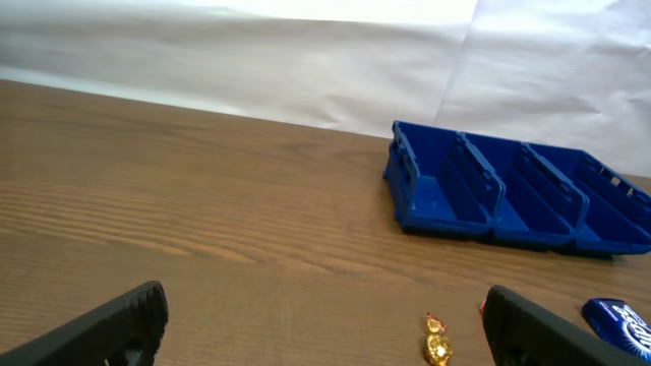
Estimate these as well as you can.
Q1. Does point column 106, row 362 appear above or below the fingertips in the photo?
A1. Below.

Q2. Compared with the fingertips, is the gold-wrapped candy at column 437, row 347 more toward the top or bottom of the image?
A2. Bottom.

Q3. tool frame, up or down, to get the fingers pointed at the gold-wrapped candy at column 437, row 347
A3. Down.

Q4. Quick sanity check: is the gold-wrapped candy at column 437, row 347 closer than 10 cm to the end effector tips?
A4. No.

